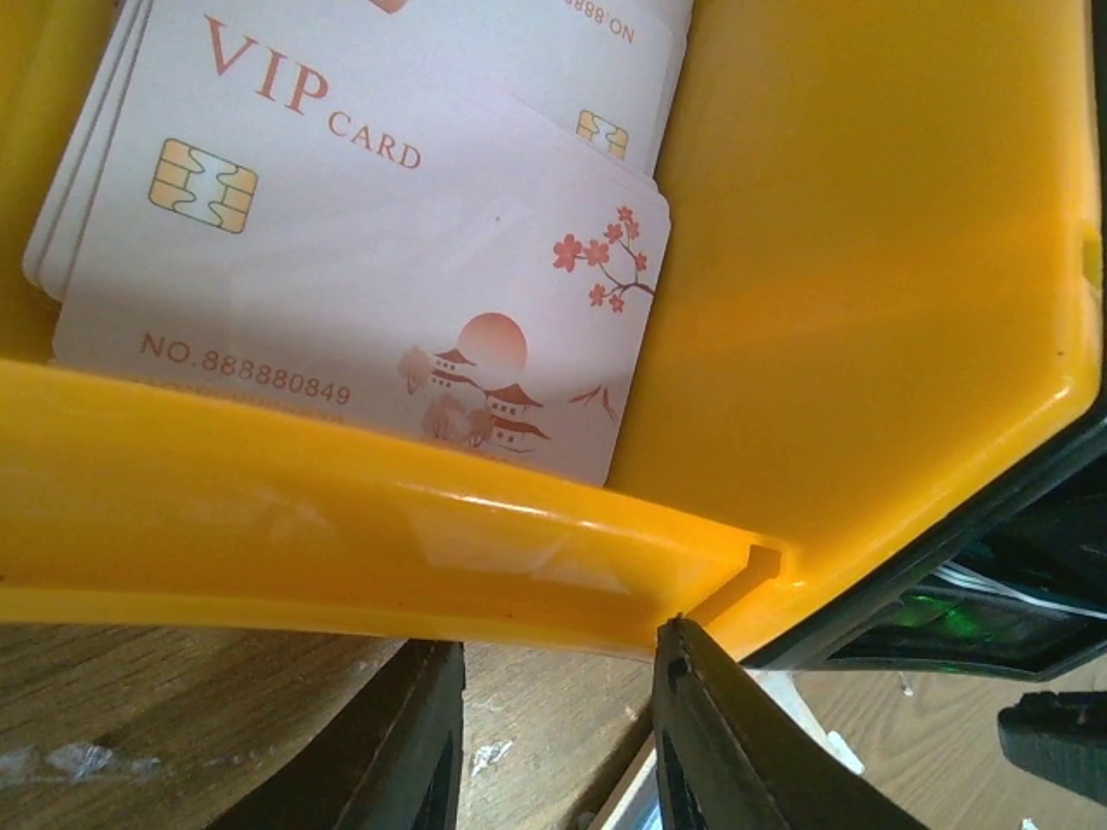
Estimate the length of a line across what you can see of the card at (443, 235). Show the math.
True size ≈ 8.4 cm
Edges: (105, 160), (656, 283)
Size in pixels = √((656 - 105)² + (283 - 160)²) = 565 px
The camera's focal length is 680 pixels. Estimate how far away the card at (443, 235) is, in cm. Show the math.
Depth = focal length · true size / size in pixels = 680 · 8.4 / 565 = 10.1 cm
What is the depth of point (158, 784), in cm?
9.0
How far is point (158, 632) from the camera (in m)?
0.091
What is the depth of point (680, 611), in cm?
9.6
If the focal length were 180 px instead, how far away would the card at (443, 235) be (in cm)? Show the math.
Depth = focal length · true size / size in pixels = 180 · 8.4 / 565 = 2.7 cm
